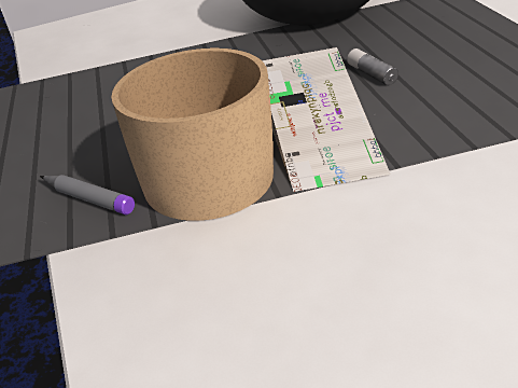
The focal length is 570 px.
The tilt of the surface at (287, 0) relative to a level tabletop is 69 degrees.
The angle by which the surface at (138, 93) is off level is 89 degrees.
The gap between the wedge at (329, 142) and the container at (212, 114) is 0.008 m.
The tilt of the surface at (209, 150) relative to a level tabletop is 89 degrees.
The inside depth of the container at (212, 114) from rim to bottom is 0.068 m.
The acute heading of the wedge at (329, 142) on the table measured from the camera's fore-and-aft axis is 4 degrees.
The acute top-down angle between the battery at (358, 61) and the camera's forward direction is 24 degrees.
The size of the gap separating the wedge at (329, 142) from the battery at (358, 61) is 0.024 m.
